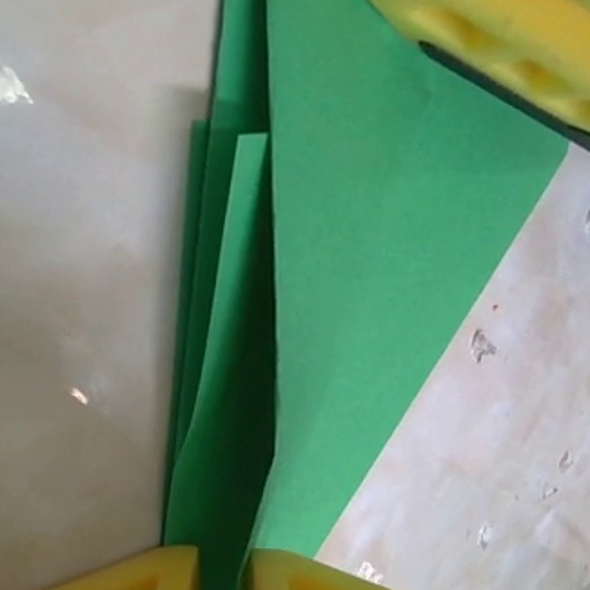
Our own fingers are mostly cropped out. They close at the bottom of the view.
<question>How far should the hand move laterally to line up with the folded layers near [235, 353]? I need it in meters. Return JSON. Count left as positive.</question>
<answer>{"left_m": -0.001}</answer>
<question>How far do you have to raise or lower the gripper, in its own frame, to point straight at the folded layers near [235, 353]? I need it in meters. Return JSON. Positive means up.</question>
<answer>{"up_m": 0.031}</answer>
